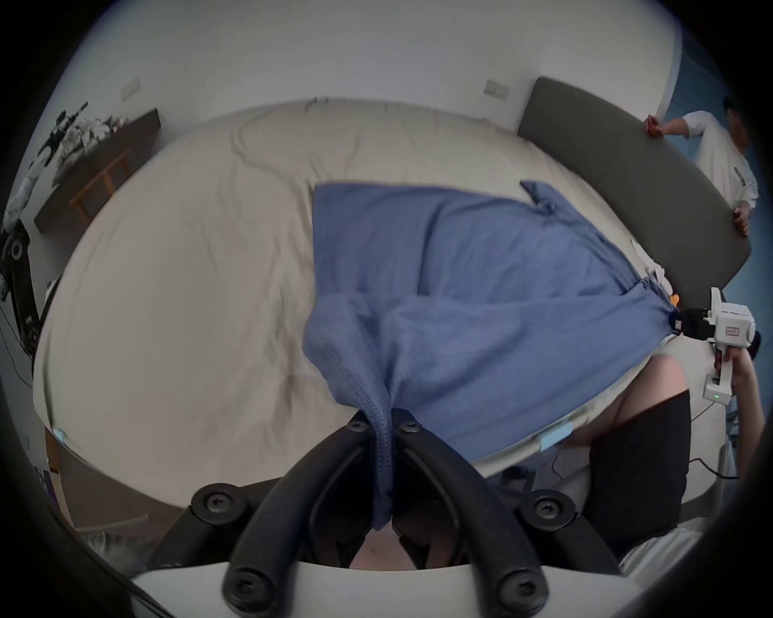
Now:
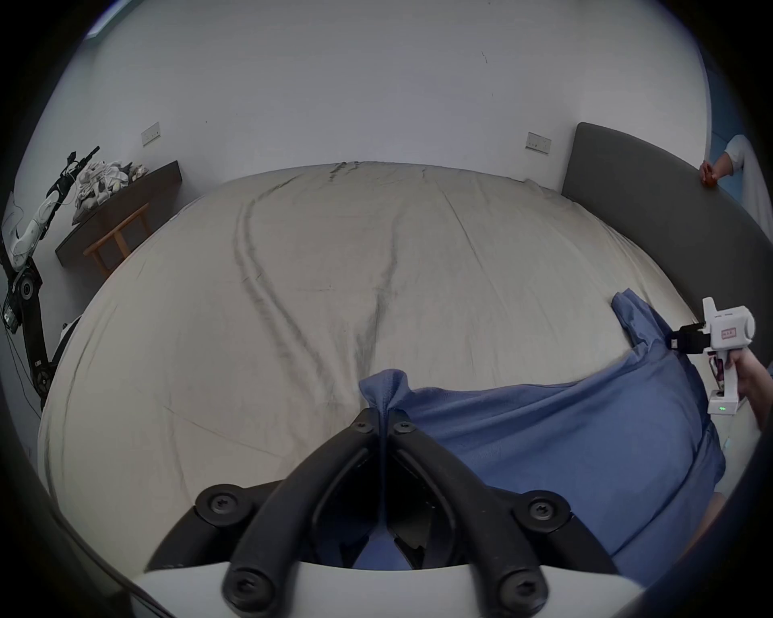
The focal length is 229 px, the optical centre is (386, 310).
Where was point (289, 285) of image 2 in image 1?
[285, 159]
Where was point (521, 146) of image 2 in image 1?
[480, 90]
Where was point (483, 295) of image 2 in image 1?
[416, 164]
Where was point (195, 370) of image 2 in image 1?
[220, 202]
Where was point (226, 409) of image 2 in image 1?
[247, 209]
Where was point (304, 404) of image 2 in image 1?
[301, 198]
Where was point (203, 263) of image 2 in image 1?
[210, 162]
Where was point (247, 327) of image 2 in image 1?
[258, 178]
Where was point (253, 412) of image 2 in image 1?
[267, 206]
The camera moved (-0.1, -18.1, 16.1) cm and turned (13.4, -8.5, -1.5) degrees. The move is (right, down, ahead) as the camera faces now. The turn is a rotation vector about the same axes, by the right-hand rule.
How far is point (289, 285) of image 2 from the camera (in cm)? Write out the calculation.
In image 1: (285, 159)
Lens distortion: too large to triangulate
Depth by eye ≈ 30.7 cm
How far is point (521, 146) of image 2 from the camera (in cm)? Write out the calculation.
In image 1: (480, 90)
Lens distortion: too large to triangulate
Depth by eye ≈ 88.7 cm
